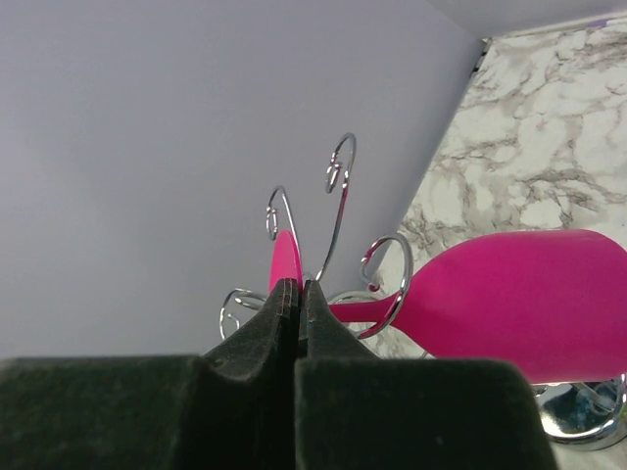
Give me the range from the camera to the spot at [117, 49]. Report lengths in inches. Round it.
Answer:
Around 22 in.
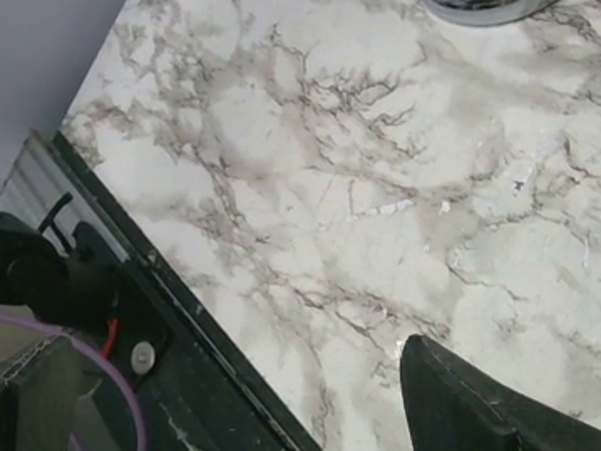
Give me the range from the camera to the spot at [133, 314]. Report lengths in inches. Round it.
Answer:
Around 23 in.
